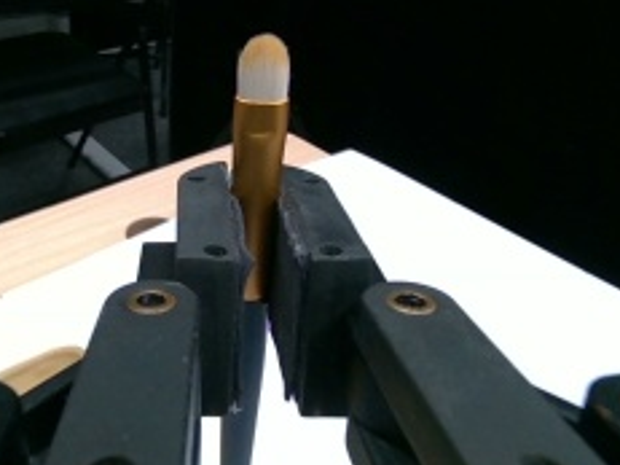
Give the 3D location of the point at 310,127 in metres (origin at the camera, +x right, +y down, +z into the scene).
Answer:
(-0.005, -0.275, 1.543)

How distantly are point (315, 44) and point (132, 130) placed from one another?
72.2cm

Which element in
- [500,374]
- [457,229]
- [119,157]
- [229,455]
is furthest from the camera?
[119,157]

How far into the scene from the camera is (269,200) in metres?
0.103

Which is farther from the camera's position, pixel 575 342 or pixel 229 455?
pixel 575 342

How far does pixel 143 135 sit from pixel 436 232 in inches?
57.49

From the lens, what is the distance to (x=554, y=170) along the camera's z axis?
1.116 metres

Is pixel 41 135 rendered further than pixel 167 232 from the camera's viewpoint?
Yes

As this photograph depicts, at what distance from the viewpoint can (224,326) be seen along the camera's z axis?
3.22 inches

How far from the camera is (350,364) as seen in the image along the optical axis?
0.086 metres

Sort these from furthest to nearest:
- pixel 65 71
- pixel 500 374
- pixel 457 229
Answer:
1. pixel 65 71
2. pixel 457 229
3. pixel 500 374

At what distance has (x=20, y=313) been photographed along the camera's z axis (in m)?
0.363

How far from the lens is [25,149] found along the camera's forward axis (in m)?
1.646

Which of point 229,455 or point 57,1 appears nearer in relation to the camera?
point 229,455

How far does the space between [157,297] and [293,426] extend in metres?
0.289

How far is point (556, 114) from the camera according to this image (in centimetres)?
107.7

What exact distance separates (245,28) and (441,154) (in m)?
0.569

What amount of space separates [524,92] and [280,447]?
943 mm

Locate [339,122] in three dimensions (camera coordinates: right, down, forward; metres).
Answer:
(0.067, -0.273, 1.466)

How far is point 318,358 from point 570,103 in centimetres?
108.6

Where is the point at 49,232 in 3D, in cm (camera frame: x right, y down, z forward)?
(-22.0, 0.0, 46.5)

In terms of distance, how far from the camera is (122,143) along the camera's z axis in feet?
5.789

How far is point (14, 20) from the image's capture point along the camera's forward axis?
143.0 centimetres
